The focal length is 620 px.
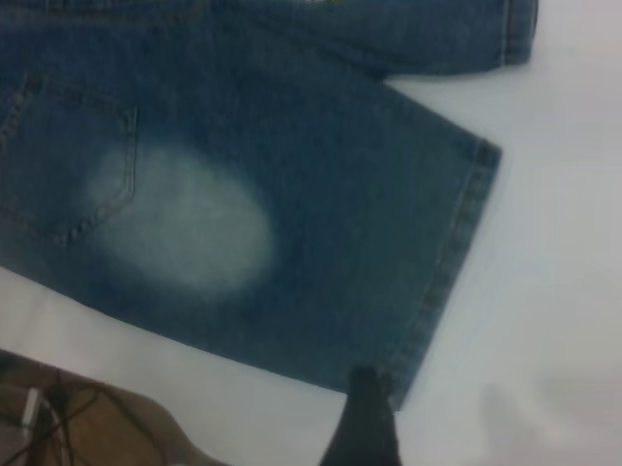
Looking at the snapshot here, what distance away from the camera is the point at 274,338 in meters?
0.449

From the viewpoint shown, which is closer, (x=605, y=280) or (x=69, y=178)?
(x=605, y=280)

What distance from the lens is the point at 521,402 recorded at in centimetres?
39.4

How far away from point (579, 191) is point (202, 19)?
1.064 ft

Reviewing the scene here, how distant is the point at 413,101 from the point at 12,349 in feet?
1.238

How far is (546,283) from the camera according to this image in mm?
406

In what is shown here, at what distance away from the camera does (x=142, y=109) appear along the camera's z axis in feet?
1.722

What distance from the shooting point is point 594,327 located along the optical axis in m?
0.392

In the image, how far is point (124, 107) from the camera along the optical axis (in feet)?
1.741

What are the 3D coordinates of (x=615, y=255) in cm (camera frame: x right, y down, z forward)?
(19.4, 1.4, 39.8)

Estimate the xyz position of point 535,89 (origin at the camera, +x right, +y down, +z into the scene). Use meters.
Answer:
(0.156, -0.100, 0.437)

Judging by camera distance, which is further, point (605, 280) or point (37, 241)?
point (37, 241)

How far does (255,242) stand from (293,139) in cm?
8.5

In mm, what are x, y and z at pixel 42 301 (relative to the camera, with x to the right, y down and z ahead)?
(-221, 56, 512)

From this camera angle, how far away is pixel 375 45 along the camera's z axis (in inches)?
18.59

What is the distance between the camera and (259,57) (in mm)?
502

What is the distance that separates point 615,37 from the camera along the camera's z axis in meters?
0.430

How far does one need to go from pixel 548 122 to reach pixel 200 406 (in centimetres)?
31.8

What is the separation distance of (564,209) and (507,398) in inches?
5.11

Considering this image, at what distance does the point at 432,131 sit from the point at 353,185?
6.9 cm
